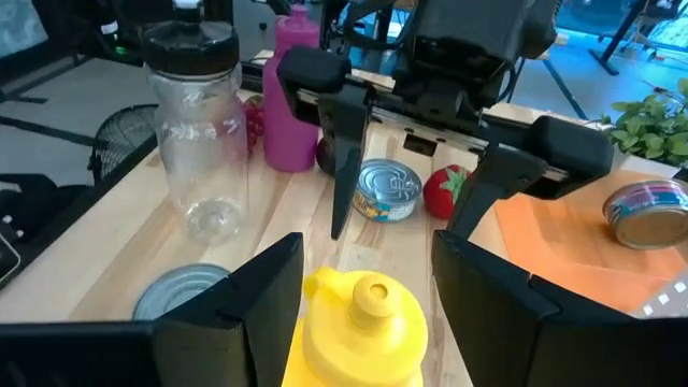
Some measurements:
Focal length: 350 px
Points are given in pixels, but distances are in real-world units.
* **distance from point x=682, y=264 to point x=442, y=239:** 52.1 centimeters
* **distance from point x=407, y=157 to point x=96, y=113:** 213.7 centimeters
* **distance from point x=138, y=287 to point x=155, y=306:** 5.7 centimeters
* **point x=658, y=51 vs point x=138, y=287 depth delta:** 383.3 centimeters
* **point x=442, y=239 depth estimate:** 9.9 centimeters
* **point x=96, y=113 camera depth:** 198.8 centimeters
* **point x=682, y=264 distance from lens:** 43.1 centimeters
